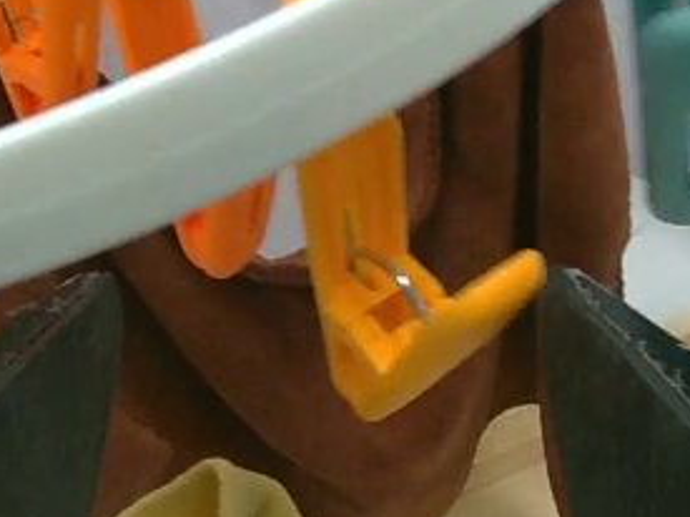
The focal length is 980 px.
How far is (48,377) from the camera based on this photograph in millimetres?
114

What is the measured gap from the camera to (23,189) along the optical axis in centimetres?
9.6

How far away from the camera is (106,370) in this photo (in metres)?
0.140

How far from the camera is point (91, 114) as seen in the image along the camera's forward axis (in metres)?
0.094

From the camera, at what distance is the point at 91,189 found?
0.318ft

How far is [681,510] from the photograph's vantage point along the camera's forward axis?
0.297 ft

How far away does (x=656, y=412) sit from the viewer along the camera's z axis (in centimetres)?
9.7
